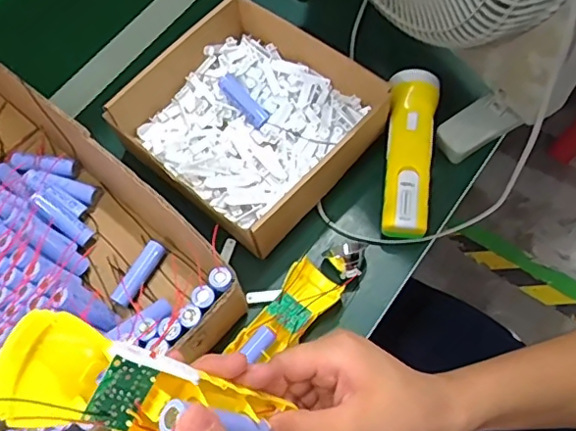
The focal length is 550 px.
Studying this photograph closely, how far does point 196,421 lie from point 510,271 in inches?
47.70

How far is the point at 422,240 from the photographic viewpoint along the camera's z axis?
0.53 m

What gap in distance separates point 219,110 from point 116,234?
169 millimetres

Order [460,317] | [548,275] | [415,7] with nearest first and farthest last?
1. [415,7]
2. [460,317]
3. [548,275]

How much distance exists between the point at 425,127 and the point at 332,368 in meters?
0.30

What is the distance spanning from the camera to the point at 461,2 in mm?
441

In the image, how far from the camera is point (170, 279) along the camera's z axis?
1.712 ft

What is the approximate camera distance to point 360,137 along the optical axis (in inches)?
21.45

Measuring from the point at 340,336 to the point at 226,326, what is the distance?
0.548 ft

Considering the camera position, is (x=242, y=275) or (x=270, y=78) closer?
(x=242, y=275)

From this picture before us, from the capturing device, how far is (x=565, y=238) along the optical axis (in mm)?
1370

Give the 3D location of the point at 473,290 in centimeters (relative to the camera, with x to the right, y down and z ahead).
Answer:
(44.5, 18.1, 130.8)

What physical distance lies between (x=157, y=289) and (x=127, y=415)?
0.852 feet

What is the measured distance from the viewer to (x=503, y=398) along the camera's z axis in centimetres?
35.6

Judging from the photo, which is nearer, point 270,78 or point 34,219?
point 34,219

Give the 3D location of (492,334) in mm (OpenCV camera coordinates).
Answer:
(249, 146, 661)

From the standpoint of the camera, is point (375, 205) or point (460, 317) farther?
point (460, 317)

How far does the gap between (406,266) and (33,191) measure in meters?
0.37

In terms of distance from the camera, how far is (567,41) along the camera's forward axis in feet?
1.44

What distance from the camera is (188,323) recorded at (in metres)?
0.44

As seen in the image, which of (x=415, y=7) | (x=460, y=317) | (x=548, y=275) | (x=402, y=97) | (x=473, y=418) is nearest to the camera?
(x=473, y=418)

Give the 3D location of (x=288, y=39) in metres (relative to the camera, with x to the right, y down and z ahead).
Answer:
(0.000, -0.183, 0.586)

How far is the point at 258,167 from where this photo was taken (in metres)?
0.56
